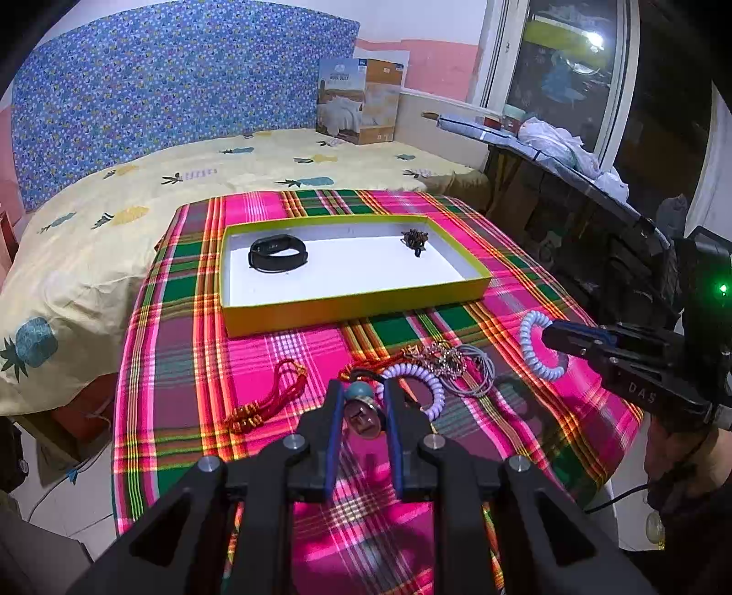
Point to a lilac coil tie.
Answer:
(421, 385)

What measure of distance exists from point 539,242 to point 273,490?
1.57 m

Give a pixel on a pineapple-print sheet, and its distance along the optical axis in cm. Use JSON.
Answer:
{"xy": [160, 183], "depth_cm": 65.7}

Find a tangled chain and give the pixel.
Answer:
(439, 362)

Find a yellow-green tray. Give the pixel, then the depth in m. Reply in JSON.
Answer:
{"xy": [352, 307], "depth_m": 0.242}

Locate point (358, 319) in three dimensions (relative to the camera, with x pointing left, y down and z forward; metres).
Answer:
(0.003, 0.005, 0.258)

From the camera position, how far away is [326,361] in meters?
0.22

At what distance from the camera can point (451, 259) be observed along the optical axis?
0.35 m

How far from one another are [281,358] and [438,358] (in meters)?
0.13

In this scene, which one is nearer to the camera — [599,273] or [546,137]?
[546,137]

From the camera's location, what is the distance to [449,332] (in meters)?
0.27

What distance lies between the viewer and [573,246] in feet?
2.50

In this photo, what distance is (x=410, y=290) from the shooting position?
252 millimetres

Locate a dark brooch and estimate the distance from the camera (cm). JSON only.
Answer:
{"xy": [414, 239], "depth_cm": 36.1}

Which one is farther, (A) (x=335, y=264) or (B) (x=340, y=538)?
(A) (x=335, y=264)

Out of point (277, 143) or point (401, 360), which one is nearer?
point (401, 360)

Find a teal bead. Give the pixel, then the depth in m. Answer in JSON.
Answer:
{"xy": [359, 391], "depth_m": 0.113}

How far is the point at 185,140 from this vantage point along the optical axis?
3.165ft

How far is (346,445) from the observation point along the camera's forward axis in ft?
0.56

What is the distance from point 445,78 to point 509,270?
4.748ft

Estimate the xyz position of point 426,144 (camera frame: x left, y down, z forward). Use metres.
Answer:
(-0.362, -0.959, 1.355)

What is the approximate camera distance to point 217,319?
0.750ft

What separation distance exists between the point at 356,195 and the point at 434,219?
0.15m
